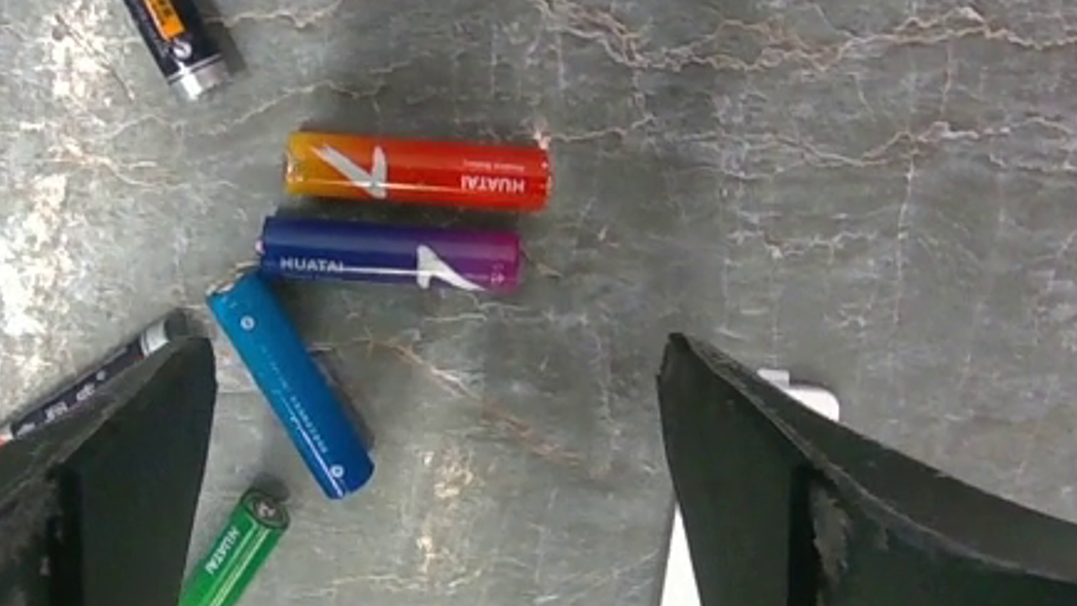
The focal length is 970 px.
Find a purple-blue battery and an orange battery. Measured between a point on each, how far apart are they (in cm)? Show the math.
Purple-blue battery: pixel (477, 259), depth ≈ 16.0 cm
Orange battery: pixel (328, 165), depth ≈ 15.5 cm
Gap across the image ≈ 2.8 cm
Depth gap = 16.0 − 15.5 = 0.5 cm
Distance = √(gap across the image² + depth gap²) = √(2.8² + 0.5²) = 2.8 cm
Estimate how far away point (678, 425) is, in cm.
14.2
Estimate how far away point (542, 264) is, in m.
0.170
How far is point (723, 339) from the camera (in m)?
0.175
